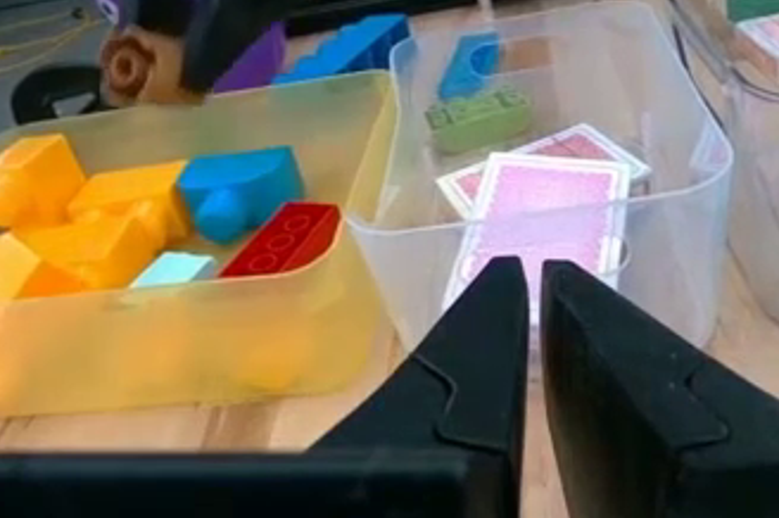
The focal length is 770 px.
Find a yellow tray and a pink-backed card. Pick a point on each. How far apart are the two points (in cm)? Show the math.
Yellow tray: at (236, 340), depth ≈ 30.2 cm
Pink-backed card: at (537, 186), depth ≈ 34.6 cm
Gap in the image plane ≈ 13.6 cm
Depth gap = 34.6 - 30.2 = 4.4 cm
Total distance = √(gap in the image plane² + depth gap²) = √(13.6² + 4.4²) = 14.3 cm
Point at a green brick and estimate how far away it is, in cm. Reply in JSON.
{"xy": [473, 122], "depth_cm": 47.2}
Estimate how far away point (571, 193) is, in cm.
33.9
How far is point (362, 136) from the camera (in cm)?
45.5
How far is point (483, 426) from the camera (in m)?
0.061
